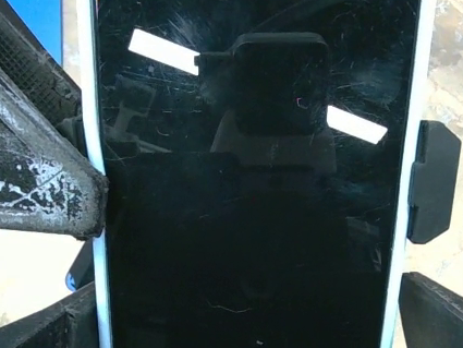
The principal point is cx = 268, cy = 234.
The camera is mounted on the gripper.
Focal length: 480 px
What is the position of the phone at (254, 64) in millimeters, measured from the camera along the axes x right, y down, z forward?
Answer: -3, -36, 100
